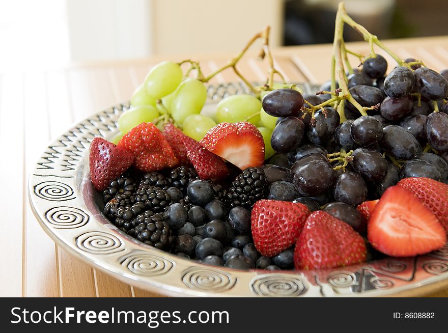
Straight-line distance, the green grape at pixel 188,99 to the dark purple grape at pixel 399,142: 15.0 cm.
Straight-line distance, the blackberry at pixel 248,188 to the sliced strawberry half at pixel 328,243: 6.6 cm.
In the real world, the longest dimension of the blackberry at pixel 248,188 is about 2.6 cm.
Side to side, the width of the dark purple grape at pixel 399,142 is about 2.2 cm.
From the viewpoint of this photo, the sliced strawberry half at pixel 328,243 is 37.7 cm away.
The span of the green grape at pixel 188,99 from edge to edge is 2.0 cm.
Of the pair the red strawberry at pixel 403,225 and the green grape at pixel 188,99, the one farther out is the green grape.
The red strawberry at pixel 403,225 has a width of 3.7 cm.
